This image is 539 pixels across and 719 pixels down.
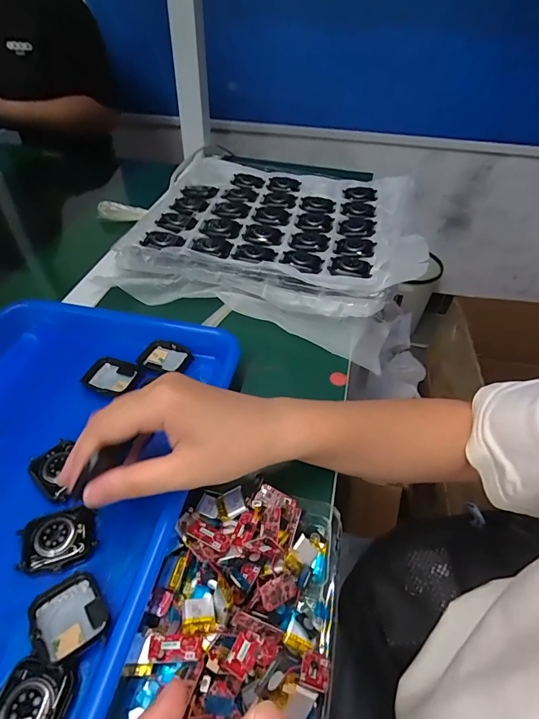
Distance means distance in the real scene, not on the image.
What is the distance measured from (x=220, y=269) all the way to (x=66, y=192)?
89.0cm

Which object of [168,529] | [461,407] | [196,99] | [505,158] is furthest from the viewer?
[505,158]

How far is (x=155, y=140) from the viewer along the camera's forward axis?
43.66 inches

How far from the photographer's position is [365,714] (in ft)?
1.231

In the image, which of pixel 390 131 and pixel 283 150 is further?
pixel 283 150

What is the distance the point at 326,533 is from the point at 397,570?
0.428ft

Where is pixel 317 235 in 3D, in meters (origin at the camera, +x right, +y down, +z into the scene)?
(0.056, -0.145, 0.479)

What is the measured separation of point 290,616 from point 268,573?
0.028 metres

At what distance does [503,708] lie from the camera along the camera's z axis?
21.2cm

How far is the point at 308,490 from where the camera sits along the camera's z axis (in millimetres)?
306

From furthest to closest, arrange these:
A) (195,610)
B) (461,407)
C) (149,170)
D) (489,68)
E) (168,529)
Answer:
(149,170) → (489,68) → (461,407) → (168,529) → (195,610)

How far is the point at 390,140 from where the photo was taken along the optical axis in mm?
907

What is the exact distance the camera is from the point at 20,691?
0.206 metres

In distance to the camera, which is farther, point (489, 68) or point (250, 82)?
point (250, 82)

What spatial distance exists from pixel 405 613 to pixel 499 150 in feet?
2.953

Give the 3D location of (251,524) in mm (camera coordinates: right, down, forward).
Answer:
(-12, 113, 279)

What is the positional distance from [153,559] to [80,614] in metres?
0.048

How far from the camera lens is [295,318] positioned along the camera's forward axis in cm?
44.8

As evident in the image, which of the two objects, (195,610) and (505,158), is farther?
(505,158)

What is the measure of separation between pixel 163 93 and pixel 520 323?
3.445ft

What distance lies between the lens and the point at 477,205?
978mm

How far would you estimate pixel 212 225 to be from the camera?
0.493 metres

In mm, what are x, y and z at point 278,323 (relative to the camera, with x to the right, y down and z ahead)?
(10, -38, 435)
